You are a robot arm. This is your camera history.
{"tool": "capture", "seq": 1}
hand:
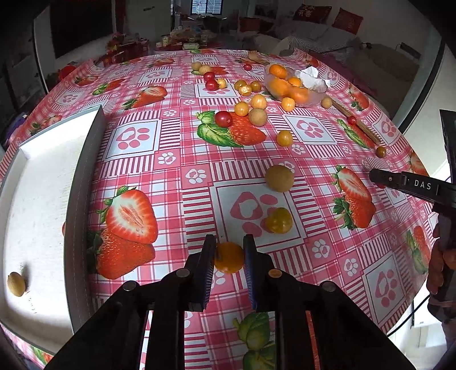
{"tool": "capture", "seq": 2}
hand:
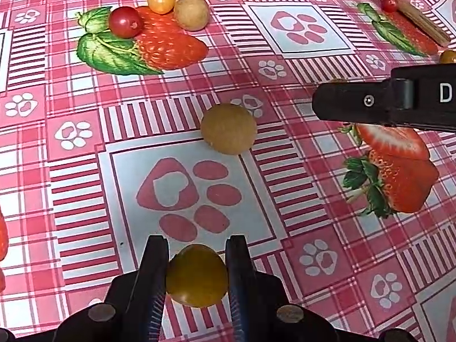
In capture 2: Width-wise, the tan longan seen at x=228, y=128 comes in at 1.1 inches.
